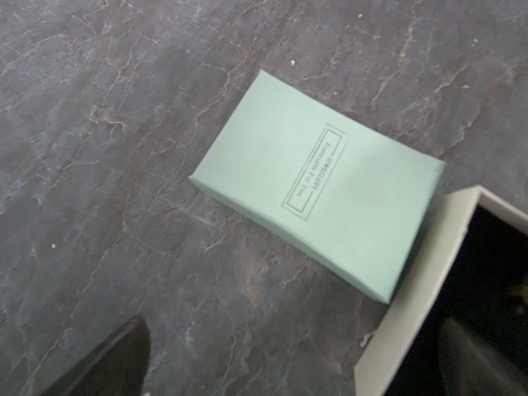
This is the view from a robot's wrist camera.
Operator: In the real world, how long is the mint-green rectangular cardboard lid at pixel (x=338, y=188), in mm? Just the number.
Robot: 79
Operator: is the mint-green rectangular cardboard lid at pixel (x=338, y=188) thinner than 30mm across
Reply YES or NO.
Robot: NO
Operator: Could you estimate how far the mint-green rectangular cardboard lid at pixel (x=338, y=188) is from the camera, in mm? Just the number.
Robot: 107
